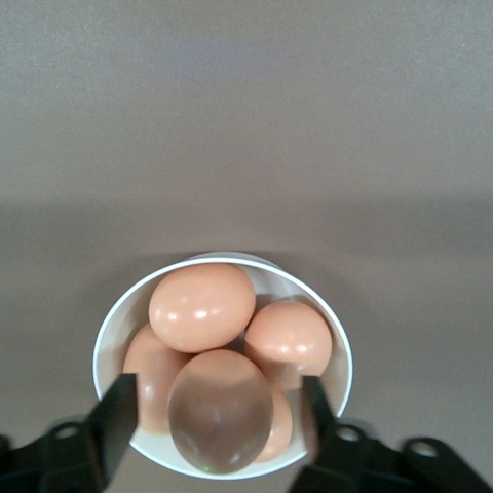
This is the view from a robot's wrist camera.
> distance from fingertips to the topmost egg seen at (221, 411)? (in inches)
~0.4 in
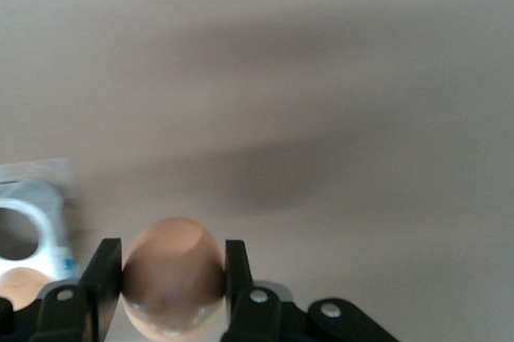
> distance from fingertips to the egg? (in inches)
~0.7 in
